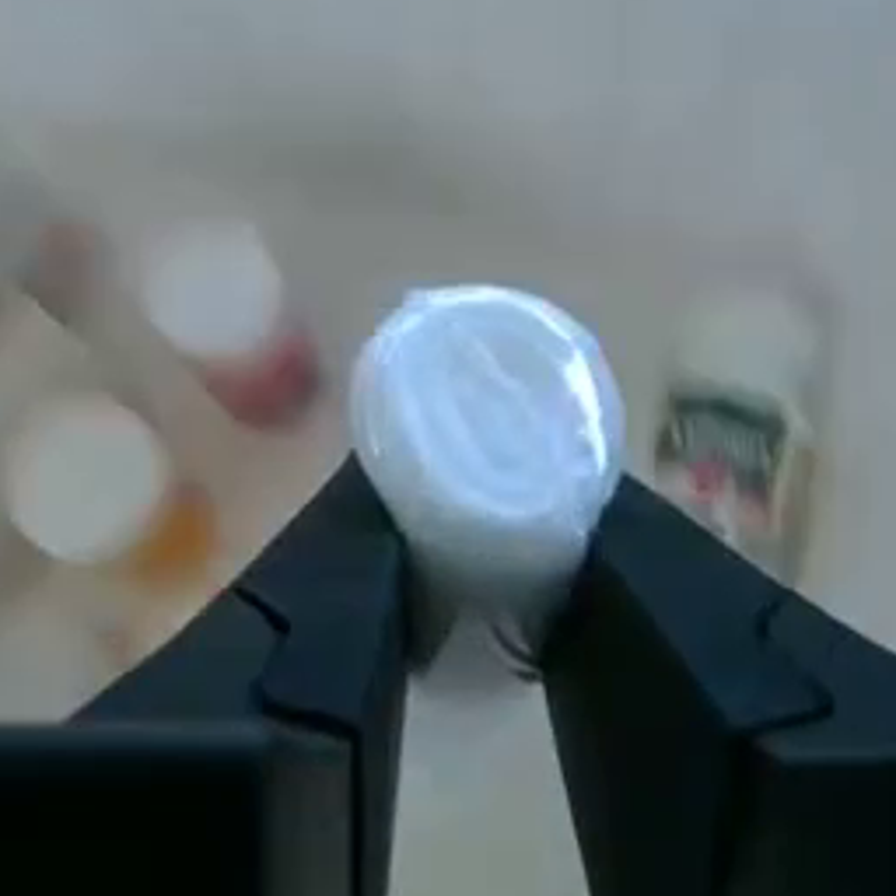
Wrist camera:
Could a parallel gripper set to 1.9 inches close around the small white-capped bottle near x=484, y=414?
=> Yep.
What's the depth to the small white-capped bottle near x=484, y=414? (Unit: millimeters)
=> 89 millimeters.
